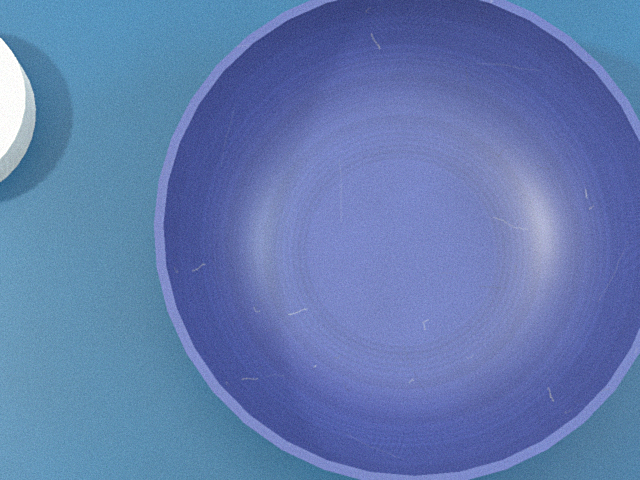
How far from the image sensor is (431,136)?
48.9cm

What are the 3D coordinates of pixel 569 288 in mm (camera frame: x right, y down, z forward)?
(85, 16, 470)

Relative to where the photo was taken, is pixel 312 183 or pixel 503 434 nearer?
pixel 503 434

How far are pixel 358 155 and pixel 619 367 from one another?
4.77 inches

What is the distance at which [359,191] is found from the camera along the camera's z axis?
0.486 m

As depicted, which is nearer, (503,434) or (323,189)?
(503,434)

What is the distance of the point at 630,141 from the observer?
0.448 metres

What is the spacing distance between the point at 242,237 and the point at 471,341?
0.284 ft

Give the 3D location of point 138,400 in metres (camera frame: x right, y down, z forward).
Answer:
(-0.062, 0.055, 0.476)

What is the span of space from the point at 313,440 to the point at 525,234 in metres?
0.107

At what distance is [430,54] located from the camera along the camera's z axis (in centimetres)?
47.7

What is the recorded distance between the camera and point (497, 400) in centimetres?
46.0

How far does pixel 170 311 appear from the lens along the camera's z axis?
1.413 feet

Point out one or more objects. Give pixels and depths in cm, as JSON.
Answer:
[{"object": "bowl", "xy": [405, 235], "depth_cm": 48.4}]

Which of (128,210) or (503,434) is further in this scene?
(128,210)

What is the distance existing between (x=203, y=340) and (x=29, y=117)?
0.352ft

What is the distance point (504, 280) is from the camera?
1.576 ft

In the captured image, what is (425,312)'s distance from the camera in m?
0.479
